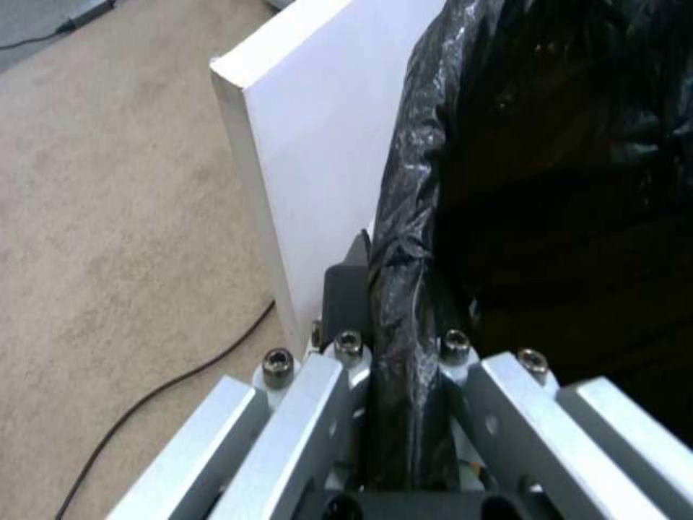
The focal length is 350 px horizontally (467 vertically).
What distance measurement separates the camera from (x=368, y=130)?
293 mm

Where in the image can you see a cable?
(136, 406)

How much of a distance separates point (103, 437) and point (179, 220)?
1.017 ft

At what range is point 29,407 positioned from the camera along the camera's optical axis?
1.742 ft

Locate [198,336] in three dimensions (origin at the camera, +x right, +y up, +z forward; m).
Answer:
(-0.247, -0.094, 0.583)

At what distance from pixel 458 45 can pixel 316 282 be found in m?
0.21

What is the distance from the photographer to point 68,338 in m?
0.58

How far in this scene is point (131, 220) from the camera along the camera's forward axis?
694mm

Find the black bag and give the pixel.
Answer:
[404,289]

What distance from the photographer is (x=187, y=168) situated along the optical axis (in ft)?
2.49

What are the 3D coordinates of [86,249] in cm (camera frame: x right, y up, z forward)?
(-49.4, 1.4, 66.4)

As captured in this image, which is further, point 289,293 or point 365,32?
point 289,293

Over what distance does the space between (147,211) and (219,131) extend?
0.21 meters

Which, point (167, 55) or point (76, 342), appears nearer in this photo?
point (76, 342)

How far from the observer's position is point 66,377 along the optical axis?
0.55m

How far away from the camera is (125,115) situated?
33.54 inches

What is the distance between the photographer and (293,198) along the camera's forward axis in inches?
9.63

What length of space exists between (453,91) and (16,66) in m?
1.32

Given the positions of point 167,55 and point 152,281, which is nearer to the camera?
point 152,281
